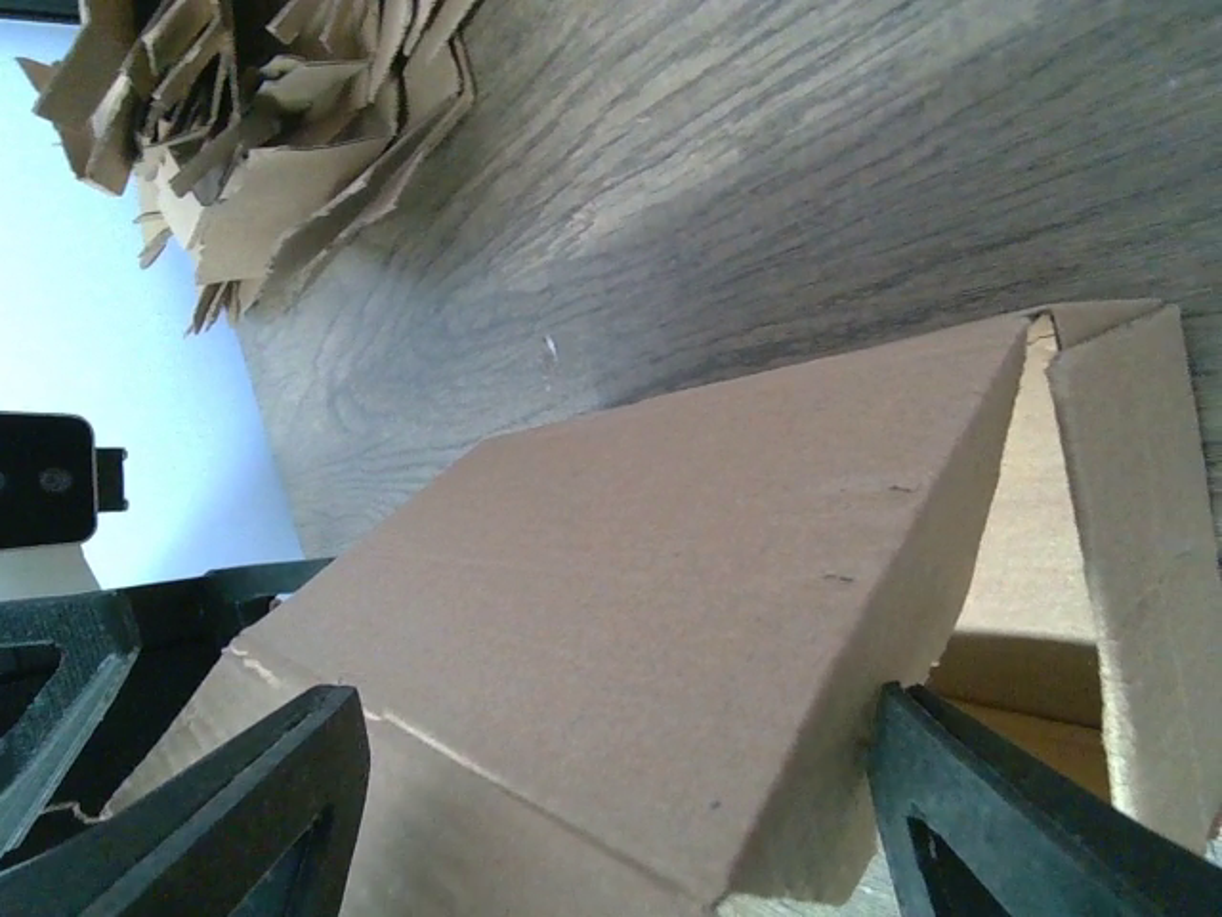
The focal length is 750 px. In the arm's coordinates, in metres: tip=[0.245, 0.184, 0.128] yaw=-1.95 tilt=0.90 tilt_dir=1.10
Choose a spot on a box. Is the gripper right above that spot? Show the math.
Box: at (621, 640)
Spot straight below the gripper: (619, 727)
Gap right in the picture ≈ -0.009 m
Gap up in the picture ≈ 0.005 m
Picture right, in the arm's axes = (cos(yaw), sin(yaw)) = (cos(-1.95), sin(-1.95)) = (-0.370, -0.929)
Picture up, in the arm's axes = (-sin(yaw), cos(yaw)) = (0.929, -0.370)
Move = gap right × picture right + gap up × picture up = -0.009 × (-0.370, -0.929) + 0.005 × (0.929, -0.370) = (0.008, 0.007) m
Goal = tip + move = (0.245, 0.184) + (0.008, 0.007) = (0.253, 0.191) m
Distance to move = √(0.008² + 0.007²) = 0.011 m
Lined up (within 0.02 m)? 0.011 < 0.02, so yes
